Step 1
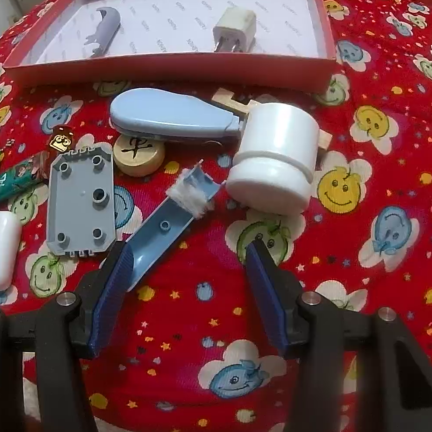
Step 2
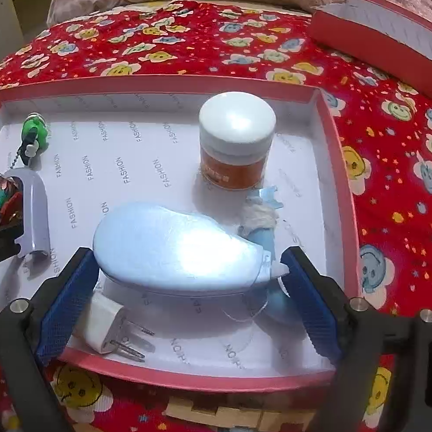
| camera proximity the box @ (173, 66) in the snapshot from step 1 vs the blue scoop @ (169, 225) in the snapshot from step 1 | the blue scoop |
